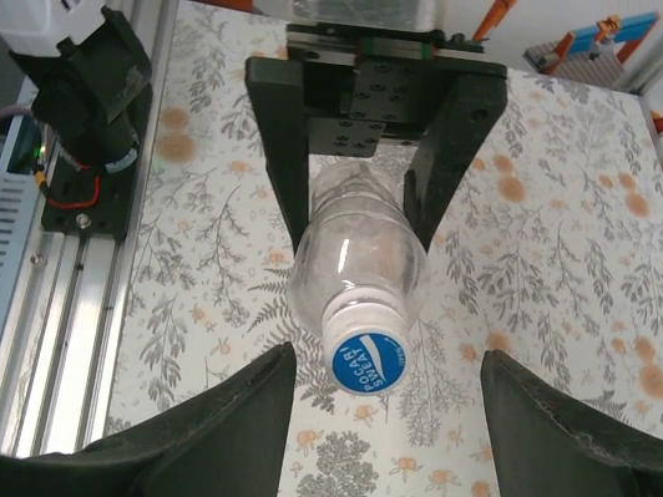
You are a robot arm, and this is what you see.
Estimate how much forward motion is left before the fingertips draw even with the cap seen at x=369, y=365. 7 millimeters.
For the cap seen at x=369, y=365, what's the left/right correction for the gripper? Left by 6 millimeters.
